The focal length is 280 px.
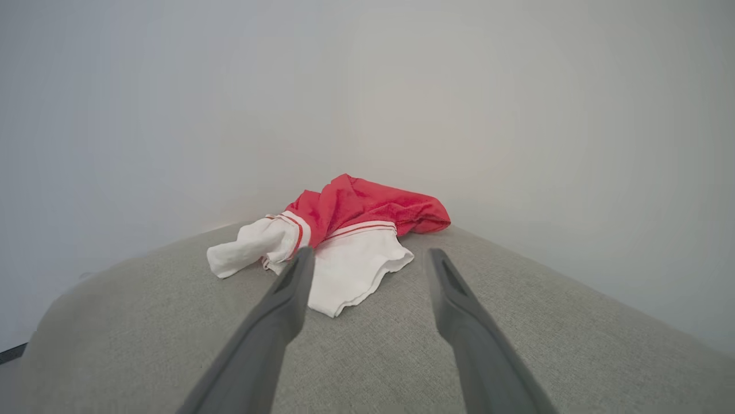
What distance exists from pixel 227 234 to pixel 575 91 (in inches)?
20.13

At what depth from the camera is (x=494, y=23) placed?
405 mm

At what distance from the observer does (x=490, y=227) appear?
0.510 meters

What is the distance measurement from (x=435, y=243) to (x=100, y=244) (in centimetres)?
80.4

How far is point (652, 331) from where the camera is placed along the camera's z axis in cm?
24.5

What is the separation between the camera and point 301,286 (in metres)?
0.093

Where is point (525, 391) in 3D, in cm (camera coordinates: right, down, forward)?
(3.2, 3.7, 5.5)

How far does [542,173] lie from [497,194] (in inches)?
3.20

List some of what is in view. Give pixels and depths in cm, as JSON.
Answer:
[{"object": "garment", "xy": [344, 241], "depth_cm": 33.0}]

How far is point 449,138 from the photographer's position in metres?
0.527

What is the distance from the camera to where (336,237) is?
0.338 meters

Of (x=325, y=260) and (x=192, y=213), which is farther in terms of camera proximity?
(x=192, y=213)

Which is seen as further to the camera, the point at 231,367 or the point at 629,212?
the point at 629,212

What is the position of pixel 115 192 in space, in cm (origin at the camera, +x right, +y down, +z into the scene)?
(-60.3, -3.5, 66.3)

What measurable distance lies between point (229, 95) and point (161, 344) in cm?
64.8

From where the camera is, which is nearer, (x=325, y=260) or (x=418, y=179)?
(x=325, y=260)

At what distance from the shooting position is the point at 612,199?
0.363 meters

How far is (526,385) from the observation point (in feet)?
0.183
